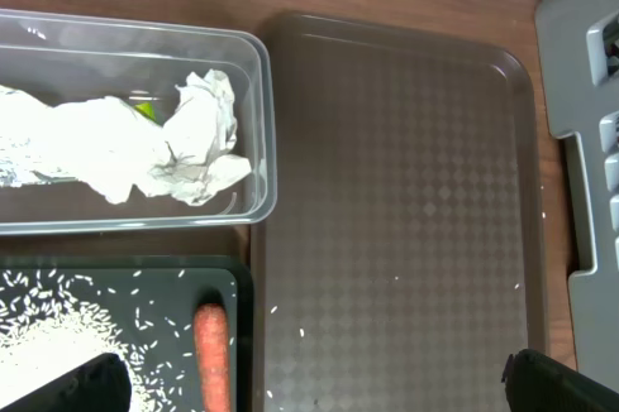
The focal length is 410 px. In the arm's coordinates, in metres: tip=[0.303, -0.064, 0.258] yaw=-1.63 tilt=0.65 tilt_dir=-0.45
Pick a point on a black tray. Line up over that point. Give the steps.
Black tray: pixel (161, 268)
Going straight down, the gripper lands at: (226, 310)
Offset right in the picture ≈ -0.053 m
Offset up in the picture ≈ 0.034 m
Picture right, in the arm's axes = (cos(yaw), sin(yaw)) = (cos(-1.63), sin(-1.63)) = (-0.059, -0.998)
Picture up, in the arm's axes = (-sin(yaw), cos(yaw)) = (0.998, -0.059)
Move = offset right · picture right + offset up · picture up = -0.053 · (-0.059, -0.998) + 0.034 · (0.998, -0.059) = (0.037, 0.051) m
Target = tip + move = (0.303, -0.064) + (0.037, 0.051) = (0.340, -0.013) m
Distance to move = √(0.037² + 0.051²) = 0.063 m
Already lined up (within 0.02 m)? 0.063 ≥ 0.02, so no
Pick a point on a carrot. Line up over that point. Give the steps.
Carrot: pixel (212, 372)
Going straight down, the gripper lands at: (226, 310)
Offset right in the picture ≈ -0.010 m
Offset up in the picture ≈ -0.047 m
Picture right, in the arm's axes = (cos(yaw), sin(yaw)) = (cos(-1.63), sin(-1.63)) = (-0.059, -0.998)
Picture up, in the arm's axes = (-sin(yaw), cos(yaw)) = (0.998, -0.059)
Move = offset right · picture right + offset up · picture up = -0.010 · (-0.059, -0.998) + (-0.047) · (0.998, -0.059) = (-0.046, 0.013) m
Target = tip + move = (0.303, -0.064) + (-0.046, 0.013) = (0.257, -0.051) m
Distance to move = √((-0.046)² + 0.013²) = 0.048 m
Already lined up (within 0.02 m)? 0.048 ≥ 0.02, so no
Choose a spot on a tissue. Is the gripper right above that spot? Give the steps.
Tissue: pixel (186, 145)
Going straight down, the gripper lands at: (226, 310)
Offset right in the picture ≈ -0.038 m
Offset up in the picture ≈ 0.128 m
Picture right, in the arm's axes = (cos(yaw), sin(yaw)) = (cos(-1.63), sin(-1.63)) = (-0.059, -0.998)
Picture up, in the arm's axes = (-sin(yaw), cos(yaw)) = (0.998, -0.059)
Move = offset right · picture right + offset up · picture up = -0.038 · (-0.059, -0.998) + 0.128 · (0.998, -0.059) = (0.130, 0.030) m
Target = tip + move = (0.303, -0.064) + (0.130, 0.030) = (0.433, -0.034) m
Distance to move = √(0.130² + 0.030²) = 0.133 m
Lined up (within 0.02 m)? 0.133 ≥ 0.02, so no
